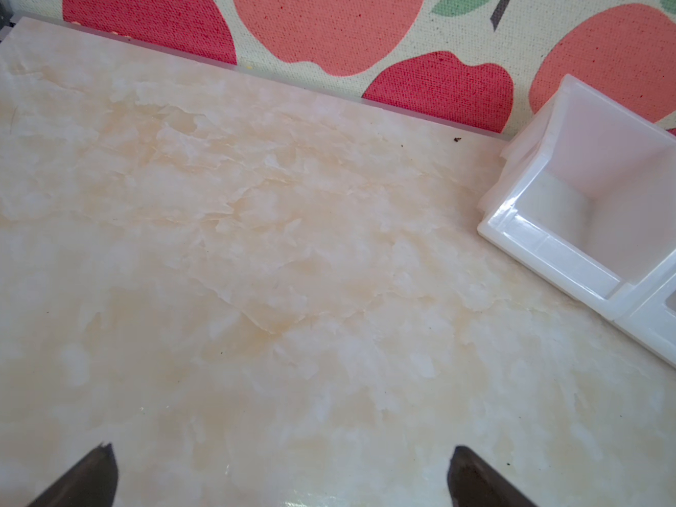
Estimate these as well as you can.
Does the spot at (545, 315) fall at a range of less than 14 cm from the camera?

No

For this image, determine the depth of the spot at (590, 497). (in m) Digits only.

0.249

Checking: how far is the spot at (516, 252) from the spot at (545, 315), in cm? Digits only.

5.5

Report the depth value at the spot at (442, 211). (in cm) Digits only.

34.8

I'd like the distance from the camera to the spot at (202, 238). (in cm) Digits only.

24.6

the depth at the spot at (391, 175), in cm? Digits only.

35.1

